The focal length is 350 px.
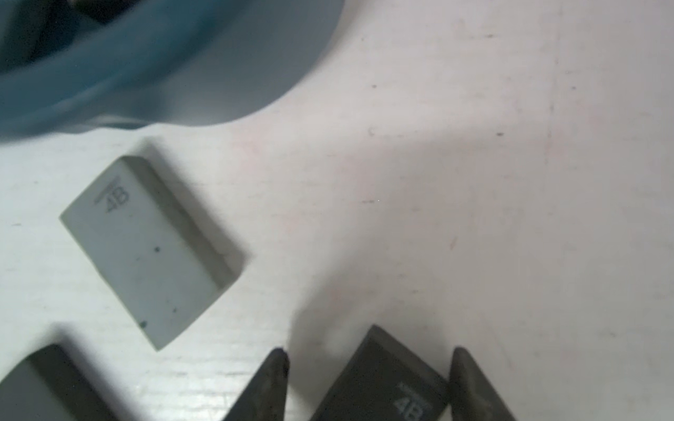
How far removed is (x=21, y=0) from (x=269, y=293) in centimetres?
9.4

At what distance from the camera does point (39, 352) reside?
0.103m

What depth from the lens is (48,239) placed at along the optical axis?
0.104 meters

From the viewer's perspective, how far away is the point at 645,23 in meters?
0.079

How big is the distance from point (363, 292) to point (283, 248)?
23mm

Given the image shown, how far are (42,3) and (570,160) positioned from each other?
140 mm

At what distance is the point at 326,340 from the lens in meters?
0.097

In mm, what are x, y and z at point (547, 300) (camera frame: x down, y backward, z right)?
(21, -88, 53)

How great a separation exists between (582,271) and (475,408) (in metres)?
0.042

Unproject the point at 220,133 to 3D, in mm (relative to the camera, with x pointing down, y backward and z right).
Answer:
(-20, -95, -31)

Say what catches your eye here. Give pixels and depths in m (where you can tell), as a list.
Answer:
- counter [617,128]: 0.083 m
- storage box [180,74]

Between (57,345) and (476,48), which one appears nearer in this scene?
(476,48)

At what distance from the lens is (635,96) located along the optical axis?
0.266 feet

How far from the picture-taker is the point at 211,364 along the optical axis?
0.102m

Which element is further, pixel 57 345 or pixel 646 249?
pixel 57 345

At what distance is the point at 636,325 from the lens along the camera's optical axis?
86 millimetres

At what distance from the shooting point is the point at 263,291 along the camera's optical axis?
98 millimetres
